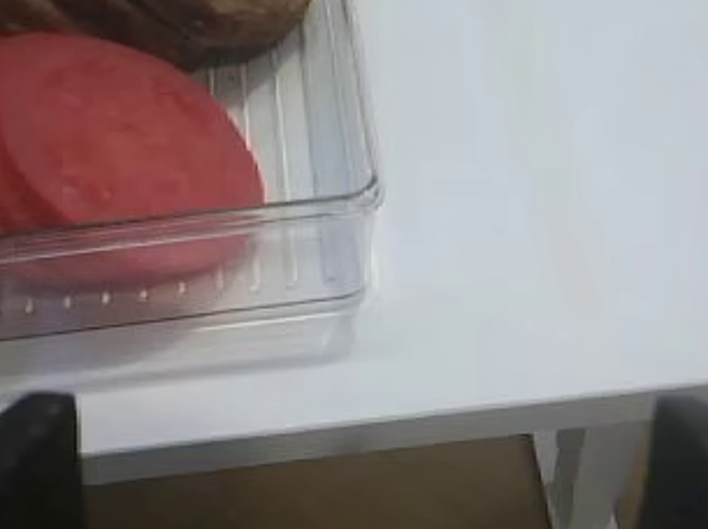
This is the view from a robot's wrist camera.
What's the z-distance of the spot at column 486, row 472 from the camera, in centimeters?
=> About 118.0 centimeters from the camera.
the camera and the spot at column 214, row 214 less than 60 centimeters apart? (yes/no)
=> Yes.
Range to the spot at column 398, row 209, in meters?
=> I'd say 0.351 meters.
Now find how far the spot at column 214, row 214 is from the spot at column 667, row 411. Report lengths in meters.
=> Roughly 0.190 meters in a straight line.
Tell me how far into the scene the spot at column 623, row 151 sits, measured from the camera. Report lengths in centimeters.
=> Looks like 35.9 centimeters.
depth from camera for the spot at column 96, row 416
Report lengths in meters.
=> The camera is 0.313 meters from the spot at column 96, row 416.
